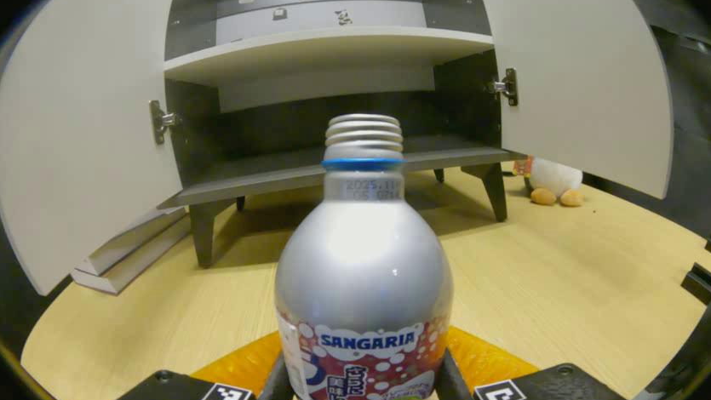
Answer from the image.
Let me check the distance from the worktop at (x=571, y=278) to the cabinet at (x=324, y=48).
A: 935 mm
B: 441 mm
B
Estimate how far from the lens the cabinet at (x=324, y=48) is.
A: 311 mm
B: 451 mm
A
As seen in the photo, which lies farther from the camera: the bottle at (x=364, y=312) or the worktop at (x=571, y=278)?
A: the worktop
B: the bottle
A
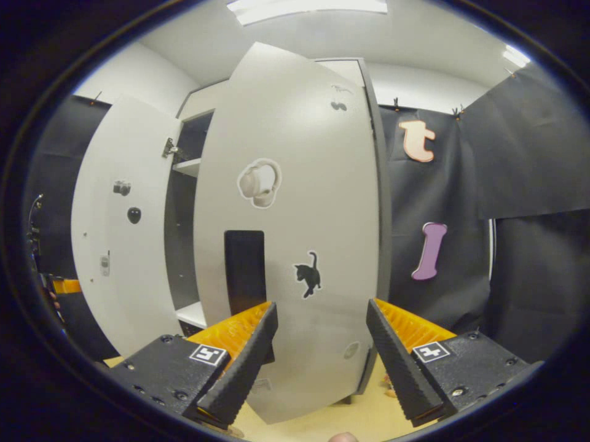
Let me check the distance from pixel (x=361, y=269) to pixel (x=474, y=188).
A: 3091 mm
B: 1617 mm
C: 846 mm
D: 443 mm
C
Estimate how far from the lens pixel (x=219, y=336) is.
A: 483 mm
B: 278 mm
C: 160 mm
D: 92 mm
D
As seen in the photo, which lies farther from the camera: pixel (x=472, y=244) or pixel (x=170, y=203)?
A: pixel (x=472, y=244)
B: pixel (x=170, y=203)
A
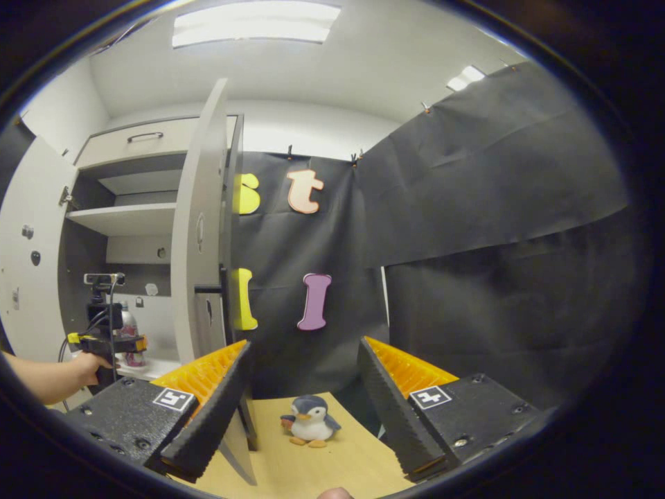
Let me check the distance from the toy penguin at (x=309, y=420) to the tall cabinet at (x=133, y=145).
A: 1006 mm
B: 3412 mm
C: 547 mm
D: 1853 mm
A
Estimate how far from the lens the toy penguin at (x=309, y=420) is.
A: 260 mm
B: 449 mm
B
As seen in the photo, which lies farther from the camera: pixel (x=160, y=345) or the tall cabinet at (x=133, y=145)?
A: pixel (x=160, y=345)
B: the tall cabinet at (x=133, y=145)
A
